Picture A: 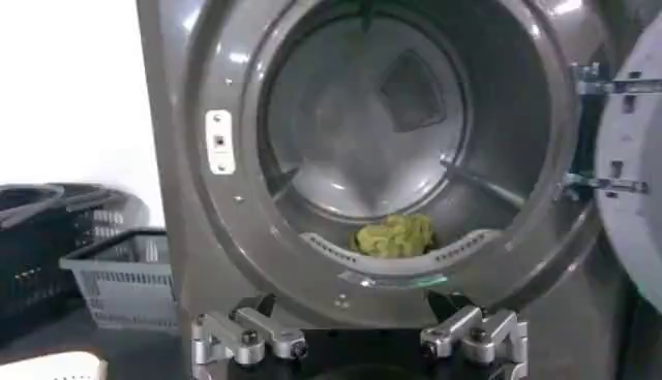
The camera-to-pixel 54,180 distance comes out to 57cm.
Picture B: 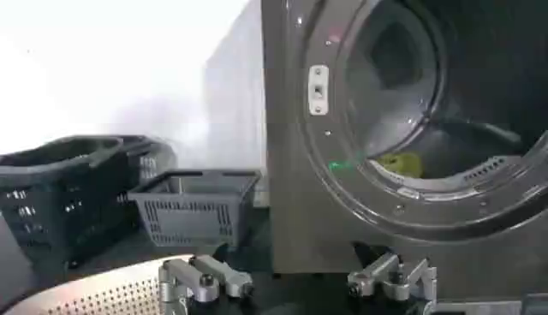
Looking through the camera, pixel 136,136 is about 53cm away.
